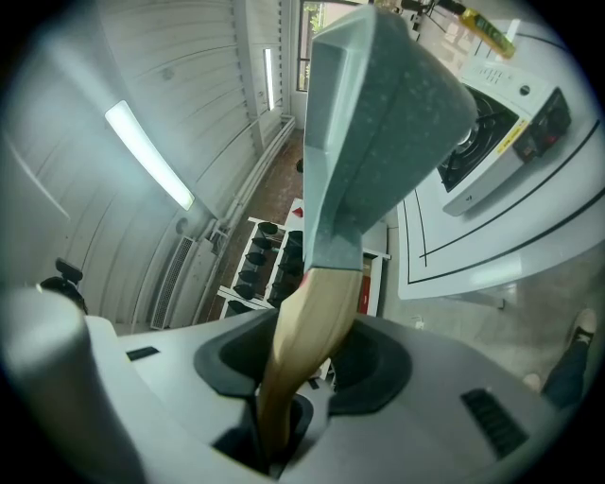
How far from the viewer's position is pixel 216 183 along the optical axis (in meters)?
2.09

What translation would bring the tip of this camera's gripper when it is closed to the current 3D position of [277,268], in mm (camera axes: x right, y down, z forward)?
(-297, 280, 1542)

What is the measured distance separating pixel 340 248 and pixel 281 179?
129.20 inches

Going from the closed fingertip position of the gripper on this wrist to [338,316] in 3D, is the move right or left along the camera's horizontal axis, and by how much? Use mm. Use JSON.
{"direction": "right", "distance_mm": 25}

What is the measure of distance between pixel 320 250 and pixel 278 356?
62 millimetres

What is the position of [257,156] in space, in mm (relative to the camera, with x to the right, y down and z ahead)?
(-1104, -2053, 3070)

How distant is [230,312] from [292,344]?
5.899 ft

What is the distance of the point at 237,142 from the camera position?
2.26 meters

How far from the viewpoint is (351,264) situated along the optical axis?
0.224 ft

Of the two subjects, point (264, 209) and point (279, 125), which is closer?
point (264, 209)

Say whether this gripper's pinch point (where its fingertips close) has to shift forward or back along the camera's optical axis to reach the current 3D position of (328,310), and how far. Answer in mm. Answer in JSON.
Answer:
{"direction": "back", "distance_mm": 43}

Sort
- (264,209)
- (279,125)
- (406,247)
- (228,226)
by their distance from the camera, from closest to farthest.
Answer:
(406,247)
(228,226)
(264,209)
(279,125)

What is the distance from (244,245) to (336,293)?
2.60m

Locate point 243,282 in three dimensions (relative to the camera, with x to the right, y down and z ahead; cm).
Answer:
(-71.3, 49.5, 158.9)

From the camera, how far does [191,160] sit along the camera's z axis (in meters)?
1.46

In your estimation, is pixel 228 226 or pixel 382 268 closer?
pixel 382 268

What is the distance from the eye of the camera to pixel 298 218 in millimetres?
1974

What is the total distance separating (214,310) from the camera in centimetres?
200.0

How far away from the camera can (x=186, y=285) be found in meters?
1.63

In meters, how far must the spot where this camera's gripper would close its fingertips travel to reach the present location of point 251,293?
1.63

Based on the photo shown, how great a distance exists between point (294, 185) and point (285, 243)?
169.7 cm

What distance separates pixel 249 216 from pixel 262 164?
3.909 ft

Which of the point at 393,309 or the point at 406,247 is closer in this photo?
the point at 406,247

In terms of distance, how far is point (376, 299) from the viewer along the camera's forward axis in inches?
64.42

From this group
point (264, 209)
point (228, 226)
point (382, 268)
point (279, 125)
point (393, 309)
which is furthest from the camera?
point (279, 125)

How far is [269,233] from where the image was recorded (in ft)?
6.05

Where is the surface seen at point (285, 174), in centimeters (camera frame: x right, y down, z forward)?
(-41.3, -152.1, 306.0)
